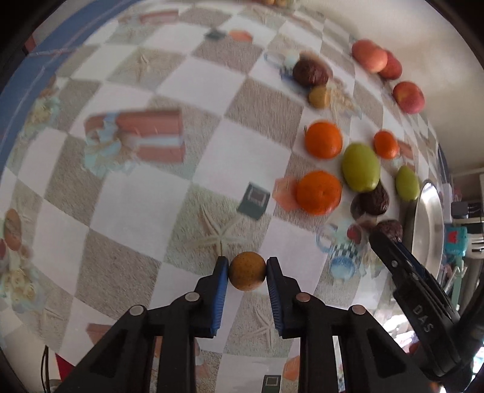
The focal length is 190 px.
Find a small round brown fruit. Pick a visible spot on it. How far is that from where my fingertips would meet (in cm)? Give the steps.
Where the fingertips would meet: at (244, 261), depth: about 13.1 cm
Small round brown fruit: at (246, 274), depth: about 11.0 cm
Forward = object depth - fingertip depth = 11.0 - 13.1 = -2.1 cm
Right of the fingertips: about 0.1 cm
Down from the fingertips: about 0.3 cm
Total distance = sqrt(forward^2 + right^2 + down^2) = sqrt((-2.1)^2 + 0.1^2 + 0.3^2) = 2.1 cm
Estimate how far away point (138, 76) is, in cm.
11.7
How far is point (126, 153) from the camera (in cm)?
11.5
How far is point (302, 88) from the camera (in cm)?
16.4
